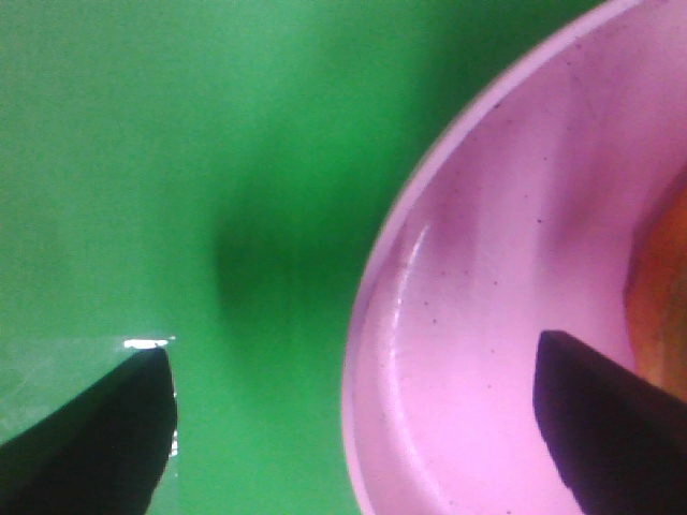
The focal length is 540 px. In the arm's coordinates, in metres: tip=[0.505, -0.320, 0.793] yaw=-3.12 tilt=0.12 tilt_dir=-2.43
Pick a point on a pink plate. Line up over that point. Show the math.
Pink plate: at (513, 225)
Spot straight below the gripper: (330, 314)
Offset right in the picture ≈ 0.047 m
Offset up in the picture ≈ 0.028 m
Picture right, in the arm's axes = (cos(yaw), sin(yaw)) = (cos(-3.12), sin(-3.12)) = (-1.000, -0.022)
Picture up, in the arm's axes = (-sin(yaw), cos(yaw)) = (0.022, -1.000)
Move = offset right · picture right + offset up · picture up = 0.047 · (-1.000, -0.022) + 0.028 · (0.022, -1.000) = (-0.046, -0.029) m
Target = tip + move = (0.505, -0.320) + (-0.046, -0.029) = (0.459, -0.349) m
Length of the move = √((-0.046)² + (-0.029)²) = 0.054 m
Lined up already (within 0.02 m)? 0.054 ≥ 0.02, so no
